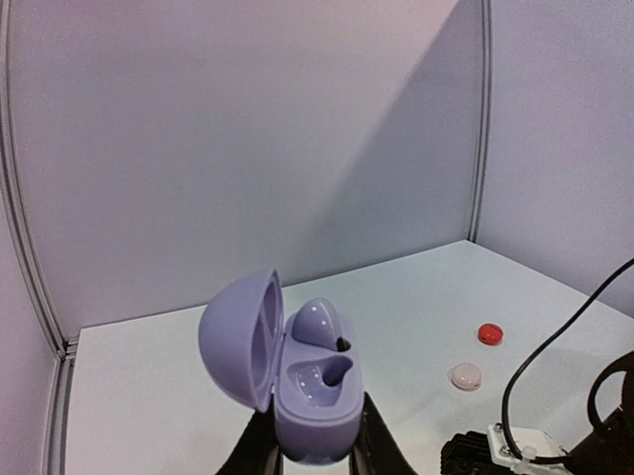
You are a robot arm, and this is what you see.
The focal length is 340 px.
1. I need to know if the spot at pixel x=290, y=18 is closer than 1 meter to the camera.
yes
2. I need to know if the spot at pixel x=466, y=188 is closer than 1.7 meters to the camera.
yes
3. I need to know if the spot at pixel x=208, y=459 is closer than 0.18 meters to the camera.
no
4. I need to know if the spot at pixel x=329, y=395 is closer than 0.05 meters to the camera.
no
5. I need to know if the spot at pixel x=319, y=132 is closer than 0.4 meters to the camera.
no
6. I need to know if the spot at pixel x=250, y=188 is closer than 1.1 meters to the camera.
yes
